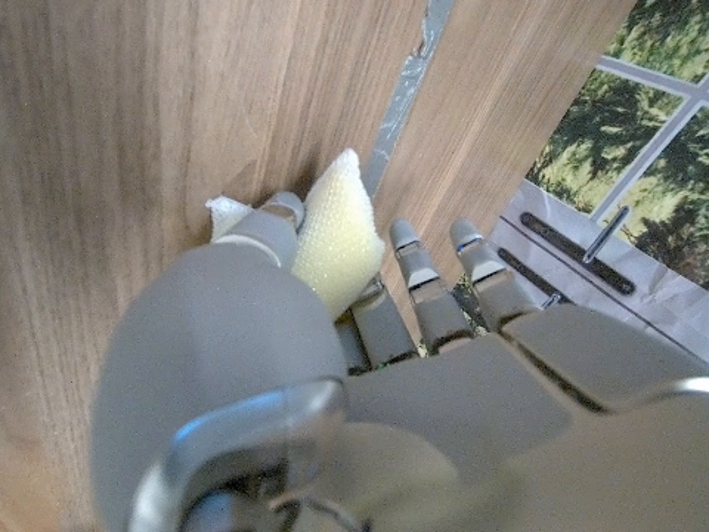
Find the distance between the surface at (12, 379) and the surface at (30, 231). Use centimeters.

6.5 centimeters

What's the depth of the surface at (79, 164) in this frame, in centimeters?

10.3 centimeters

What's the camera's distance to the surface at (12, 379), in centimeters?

12.6 centimeters

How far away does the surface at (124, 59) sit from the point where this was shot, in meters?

0.097 meters

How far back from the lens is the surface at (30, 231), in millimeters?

104 millimeters

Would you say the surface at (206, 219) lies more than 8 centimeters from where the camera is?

yes

